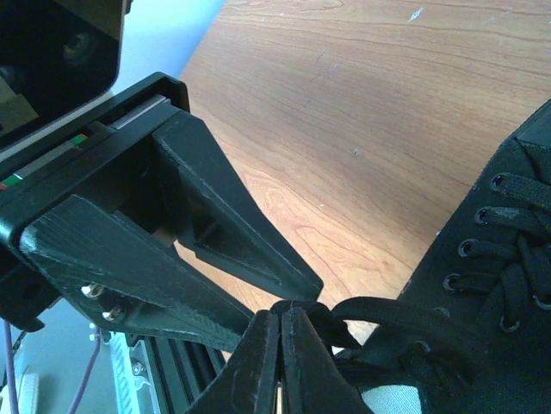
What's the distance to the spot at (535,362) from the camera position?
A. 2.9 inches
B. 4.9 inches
B
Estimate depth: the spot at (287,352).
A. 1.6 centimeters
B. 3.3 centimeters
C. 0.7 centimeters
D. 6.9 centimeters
D
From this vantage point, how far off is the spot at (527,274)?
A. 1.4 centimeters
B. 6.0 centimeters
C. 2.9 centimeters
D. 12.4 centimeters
D
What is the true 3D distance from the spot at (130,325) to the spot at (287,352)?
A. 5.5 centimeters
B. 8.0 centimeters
B
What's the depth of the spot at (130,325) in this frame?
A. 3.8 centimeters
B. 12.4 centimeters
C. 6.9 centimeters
B
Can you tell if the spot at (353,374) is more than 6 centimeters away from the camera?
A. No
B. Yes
B
